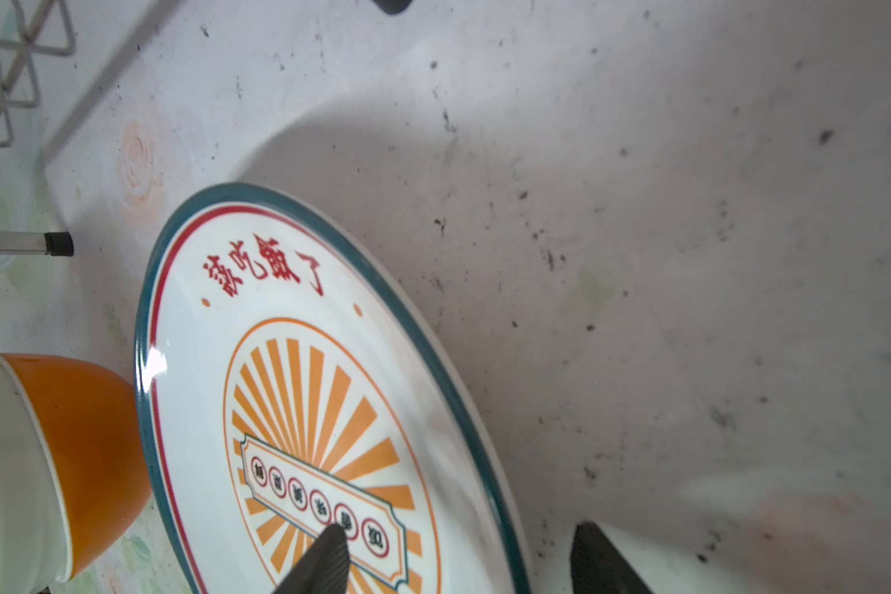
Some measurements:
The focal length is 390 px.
To come in line with the gripper, the orange sunburst plate at <300, 377> has to travel across the image to the right.
The orange bowl at <79, 437>, as compared with the orange sunburst plate at <300, 377>, is found further to the left in the image.
